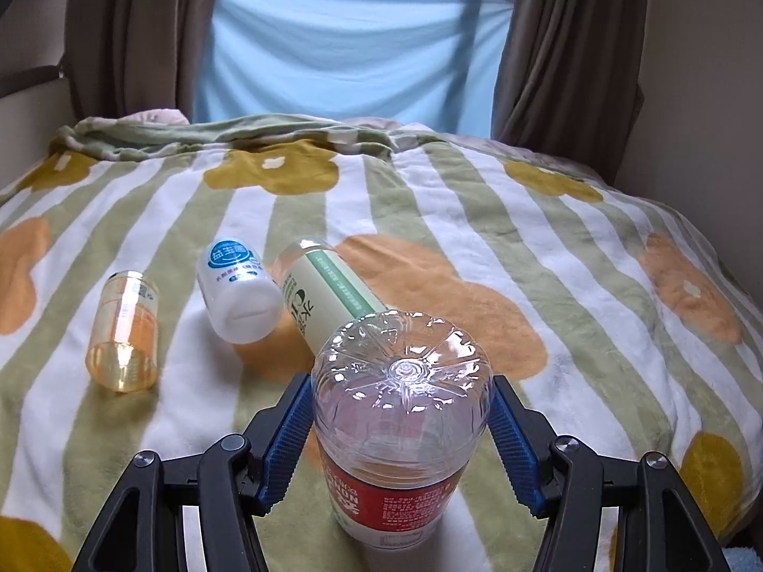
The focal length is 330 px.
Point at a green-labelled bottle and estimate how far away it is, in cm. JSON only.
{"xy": [322, 297], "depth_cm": 21.3}
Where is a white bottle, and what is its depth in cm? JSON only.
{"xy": [237, 291], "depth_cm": 21.0}
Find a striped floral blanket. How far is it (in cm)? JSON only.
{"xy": [561, 302], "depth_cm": 33.9}
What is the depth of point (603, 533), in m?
0.141
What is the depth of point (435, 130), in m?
1.109
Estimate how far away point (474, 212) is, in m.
0.473
